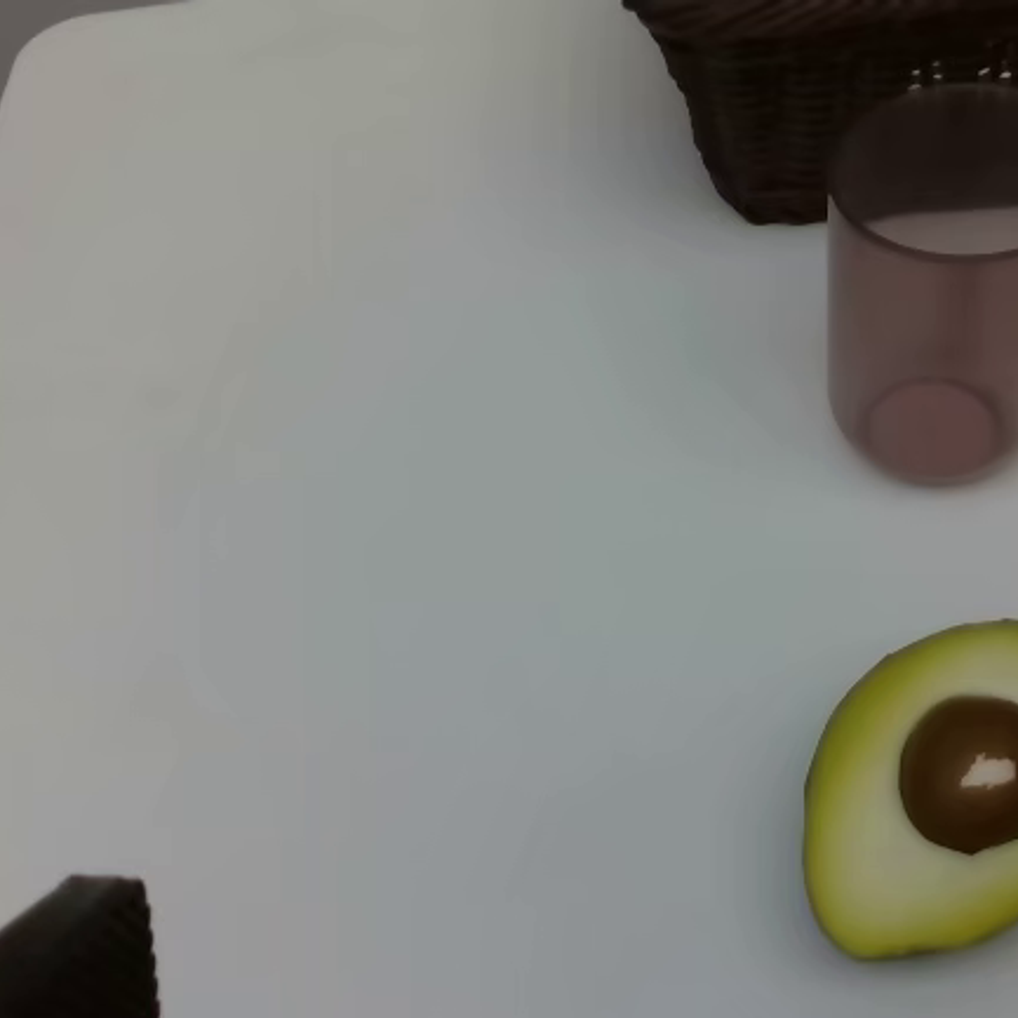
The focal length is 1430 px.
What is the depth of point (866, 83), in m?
0.44
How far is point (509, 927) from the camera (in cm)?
36.9
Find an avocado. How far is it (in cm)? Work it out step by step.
Position in the image: (965, 786)
Edge pixels: (887, 659), (1017, 920)
Apparent size = √((1017 − 887)² + (920 − 659)²) = 292 px
Physical size ≈ 6.6 cm
Distance from the camera = focal length × physical size ÷ apparent size = 1430 × 6.6 ÷ 292 = 32.3 cm
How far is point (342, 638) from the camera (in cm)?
42.5
